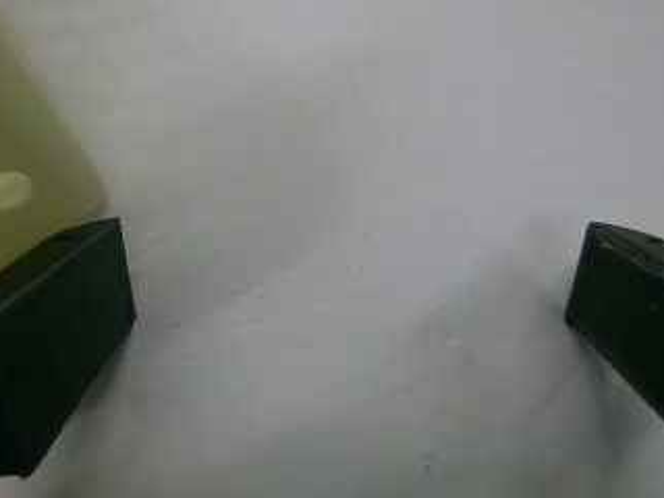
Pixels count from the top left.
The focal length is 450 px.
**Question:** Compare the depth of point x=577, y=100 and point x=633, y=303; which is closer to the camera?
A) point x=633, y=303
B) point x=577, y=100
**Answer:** A) point x=633, y=303

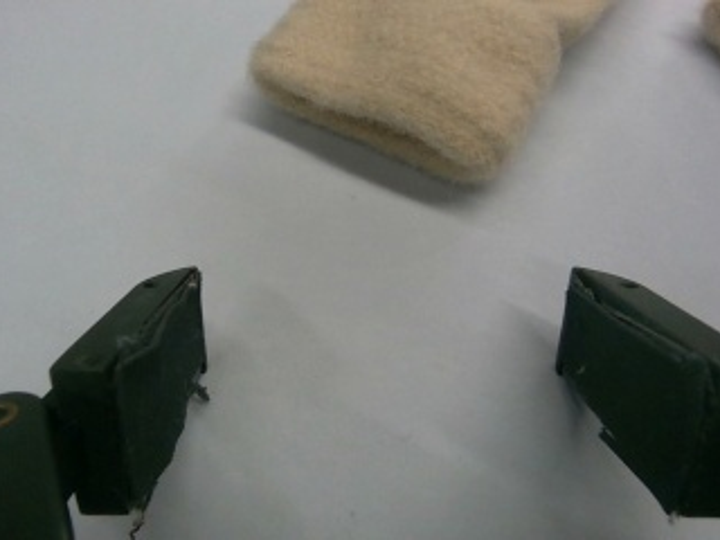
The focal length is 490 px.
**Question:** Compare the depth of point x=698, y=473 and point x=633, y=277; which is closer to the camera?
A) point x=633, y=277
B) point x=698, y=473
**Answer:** B) point x=698, y=473

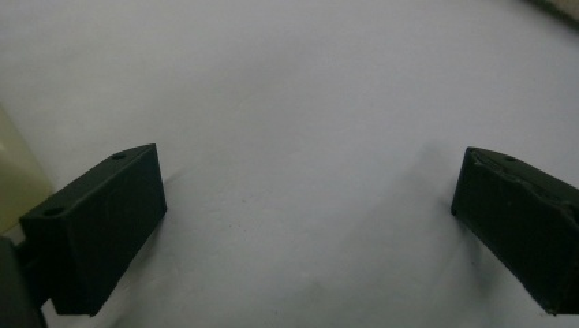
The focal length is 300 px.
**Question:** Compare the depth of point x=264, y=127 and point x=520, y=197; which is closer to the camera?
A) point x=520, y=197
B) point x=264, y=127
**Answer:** A) point x=520, y=197

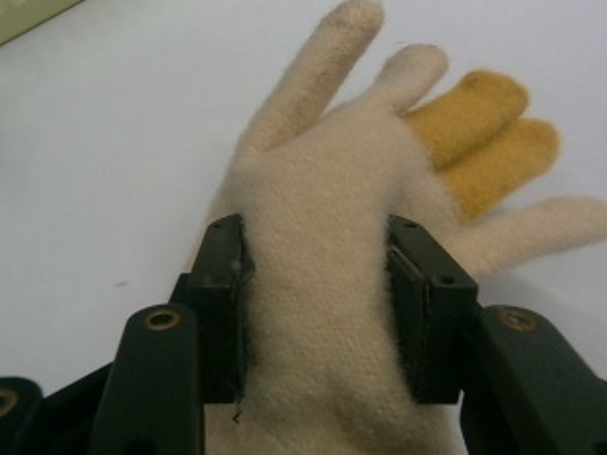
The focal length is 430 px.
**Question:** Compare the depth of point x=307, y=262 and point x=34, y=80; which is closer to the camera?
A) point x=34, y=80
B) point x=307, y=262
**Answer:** B) point x=307, y=262

